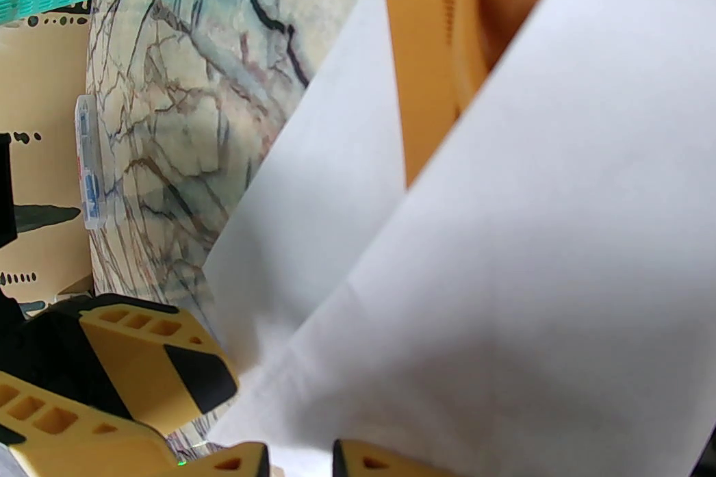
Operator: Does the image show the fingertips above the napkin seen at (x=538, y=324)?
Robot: No.
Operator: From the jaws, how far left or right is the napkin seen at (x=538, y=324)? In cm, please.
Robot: Right 3.1 cm.
